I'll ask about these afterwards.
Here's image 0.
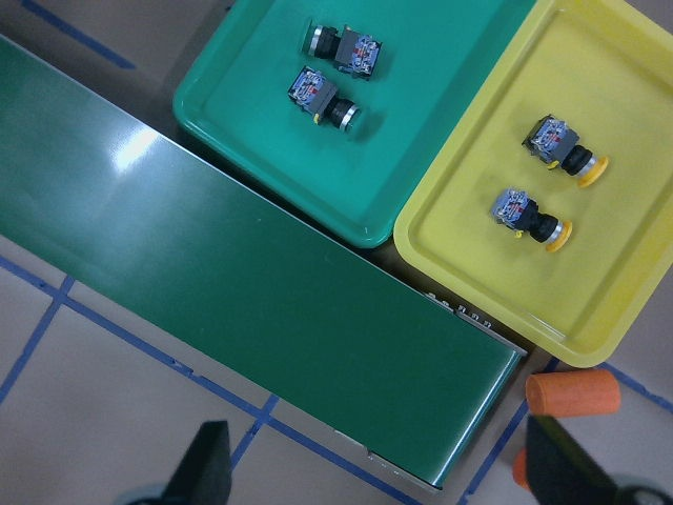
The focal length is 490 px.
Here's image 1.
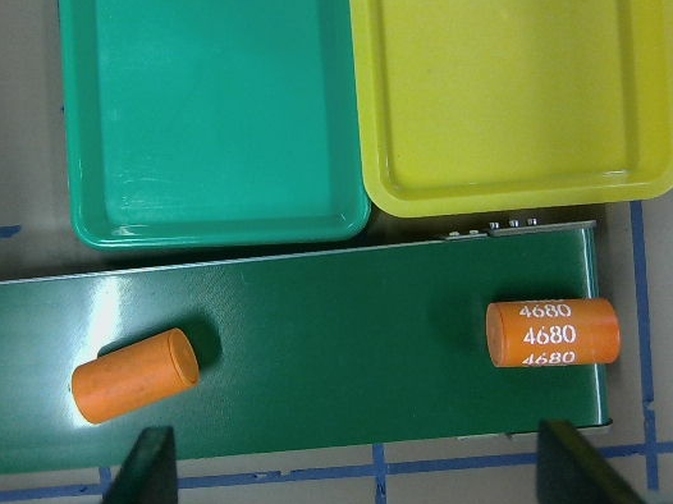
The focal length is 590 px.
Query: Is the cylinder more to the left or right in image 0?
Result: Right
